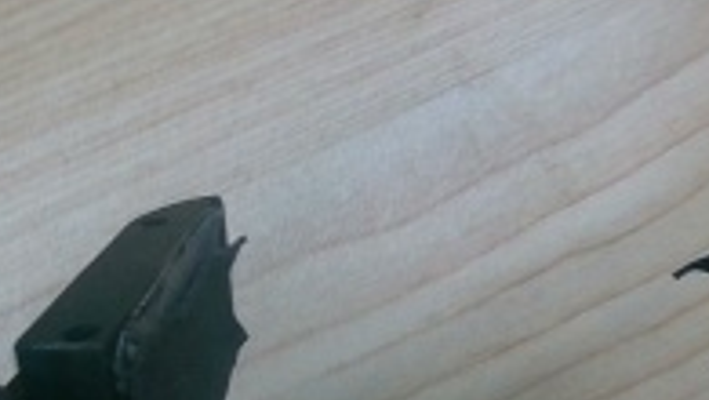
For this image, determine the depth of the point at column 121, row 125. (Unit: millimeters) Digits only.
147
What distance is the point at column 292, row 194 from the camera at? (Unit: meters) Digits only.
0.141
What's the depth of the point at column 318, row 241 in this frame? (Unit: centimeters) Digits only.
13.7
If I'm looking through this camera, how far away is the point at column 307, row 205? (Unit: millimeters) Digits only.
140
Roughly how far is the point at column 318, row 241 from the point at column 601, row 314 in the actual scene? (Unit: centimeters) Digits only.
5.0
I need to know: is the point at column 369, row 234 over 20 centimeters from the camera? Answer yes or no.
No
